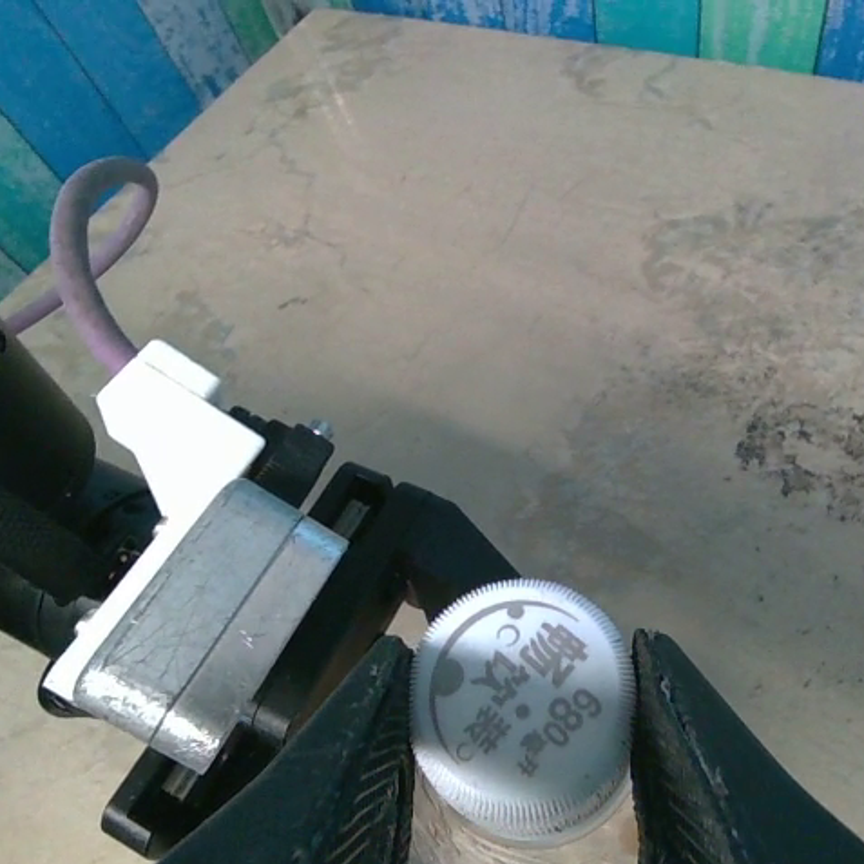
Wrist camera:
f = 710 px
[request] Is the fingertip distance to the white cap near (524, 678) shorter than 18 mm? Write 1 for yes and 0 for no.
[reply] 1
